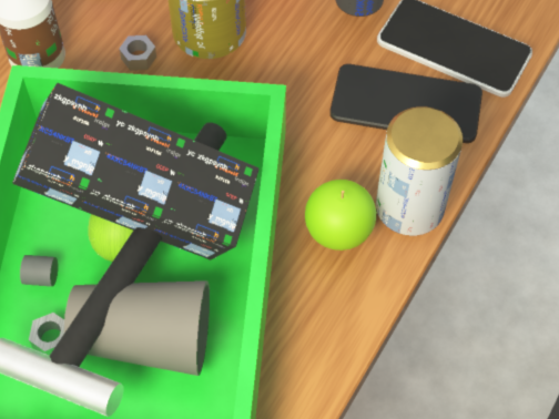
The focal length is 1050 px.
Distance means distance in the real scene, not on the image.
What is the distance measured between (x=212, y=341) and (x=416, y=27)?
0.414 meters

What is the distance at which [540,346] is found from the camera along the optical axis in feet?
5.617

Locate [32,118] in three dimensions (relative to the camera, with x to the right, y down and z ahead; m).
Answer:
(-0.242, -0.090, 1.033)

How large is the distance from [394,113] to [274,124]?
15.1 cm

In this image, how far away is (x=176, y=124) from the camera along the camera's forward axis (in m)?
1.035

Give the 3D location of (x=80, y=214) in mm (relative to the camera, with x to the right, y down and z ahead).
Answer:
(-188, 5, 997)

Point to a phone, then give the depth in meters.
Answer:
[399, 92], 1.066 meters

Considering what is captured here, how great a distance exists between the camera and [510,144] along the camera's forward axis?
1.920 m

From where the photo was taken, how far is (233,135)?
1.043 meters

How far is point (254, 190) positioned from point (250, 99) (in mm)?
88

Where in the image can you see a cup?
(152, 324)

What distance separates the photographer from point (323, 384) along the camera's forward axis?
91.2 centimetres

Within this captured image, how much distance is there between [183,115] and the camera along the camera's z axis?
102.2 centimetres

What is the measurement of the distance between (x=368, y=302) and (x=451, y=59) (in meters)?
0.293

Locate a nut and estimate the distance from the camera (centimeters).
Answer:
[138,46], 109.8 centimeters

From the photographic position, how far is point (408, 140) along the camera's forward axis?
2.944 ft

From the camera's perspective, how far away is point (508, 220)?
6.025 feet
